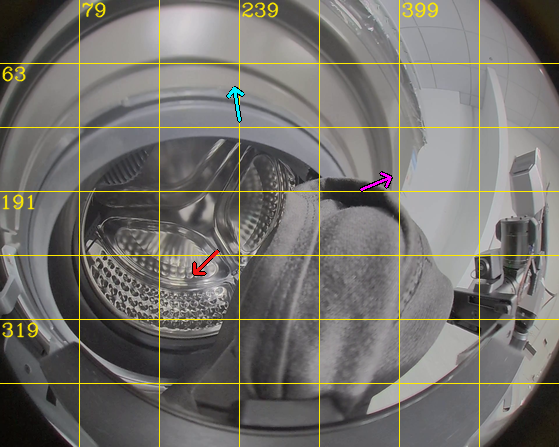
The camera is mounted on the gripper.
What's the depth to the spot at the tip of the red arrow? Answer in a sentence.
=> That's 15.1 inches.
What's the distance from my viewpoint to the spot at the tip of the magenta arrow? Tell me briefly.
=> Roughly 6.5 inches.
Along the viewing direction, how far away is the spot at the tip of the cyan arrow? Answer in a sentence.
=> The depth is 2.2 inches.
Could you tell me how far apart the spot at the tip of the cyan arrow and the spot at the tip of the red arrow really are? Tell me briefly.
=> Close to 17.6 inches.
